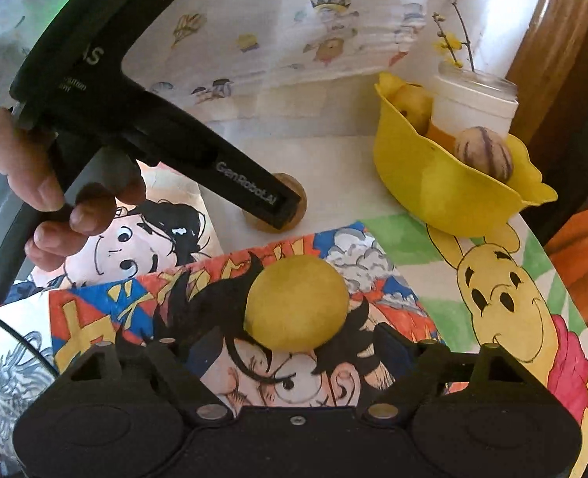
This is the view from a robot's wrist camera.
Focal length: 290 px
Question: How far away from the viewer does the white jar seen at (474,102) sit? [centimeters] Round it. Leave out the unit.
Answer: 18

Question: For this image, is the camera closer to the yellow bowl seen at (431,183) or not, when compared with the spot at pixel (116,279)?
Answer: no

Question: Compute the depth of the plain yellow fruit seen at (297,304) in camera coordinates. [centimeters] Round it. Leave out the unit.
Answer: 15

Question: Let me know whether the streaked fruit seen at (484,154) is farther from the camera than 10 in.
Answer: no

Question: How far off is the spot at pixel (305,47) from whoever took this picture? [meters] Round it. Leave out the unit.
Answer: 0.22

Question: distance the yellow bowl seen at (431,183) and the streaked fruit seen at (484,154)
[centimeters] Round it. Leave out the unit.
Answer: 6

